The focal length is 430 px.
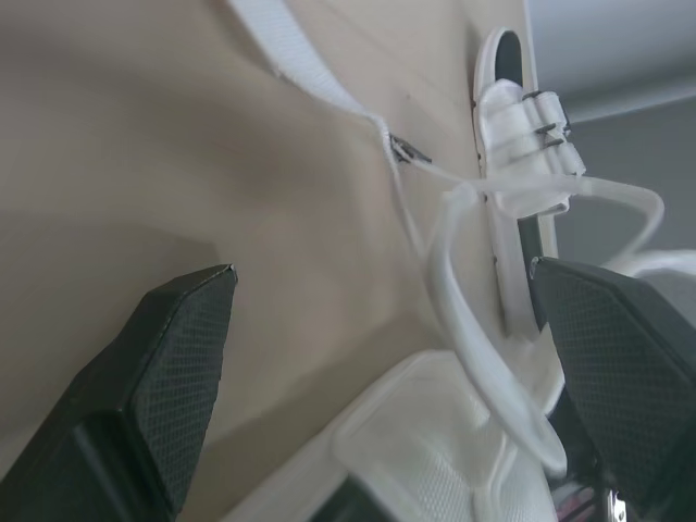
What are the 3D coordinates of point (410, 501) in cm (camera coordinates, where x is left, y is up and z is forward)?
(-1.4, -5.7, 10.1)

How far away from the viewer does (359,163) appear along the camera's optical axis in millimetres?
157

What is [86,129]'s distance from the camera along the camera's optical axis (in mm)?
78

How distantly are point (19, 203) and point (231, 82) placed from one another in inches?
2.31

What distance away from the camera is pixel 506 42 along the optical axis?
0.322 meters

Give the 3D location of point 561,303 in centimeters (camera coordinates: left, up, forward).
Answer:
(-4.4, -0.9, 8.8)

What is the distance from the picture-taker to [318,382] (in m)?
0.118

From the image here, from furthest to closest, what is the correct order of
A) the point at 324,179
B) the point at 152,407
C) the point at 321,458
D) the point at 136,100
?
the point at 324,179, the point at 321,458, the point at 136,100, the point at 152,407

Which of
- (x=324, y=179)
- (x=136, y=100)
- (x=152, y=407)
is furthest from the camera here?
(x=324, y=179)

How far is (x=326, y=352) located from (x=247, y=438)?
0.119 ft

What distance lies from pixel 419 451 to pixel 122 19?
0.405 feet

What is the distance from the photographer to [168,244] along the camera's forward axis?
0.291 ft

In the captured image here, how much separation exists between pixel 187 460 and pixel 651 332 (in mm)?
76

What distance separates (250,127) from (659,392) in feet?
0.336

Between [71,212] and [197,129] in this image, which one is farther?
[197,129]

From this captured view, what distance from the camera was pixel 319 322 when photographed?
124 mm

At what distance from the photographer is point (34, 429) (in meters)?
0.066

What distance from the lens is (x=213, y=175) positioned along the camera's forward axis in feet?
0.330

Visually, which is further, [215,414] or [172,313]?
[215,414]

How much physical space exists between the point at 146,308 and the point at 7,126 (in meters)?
0.036

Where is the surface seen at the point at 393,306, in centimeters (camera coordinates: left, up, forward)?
(-1.6, -1.7, 16.4)

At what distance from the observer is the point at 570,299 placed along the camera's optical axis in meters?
0.085

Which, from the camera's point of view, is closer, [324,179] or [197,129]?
[197,129]
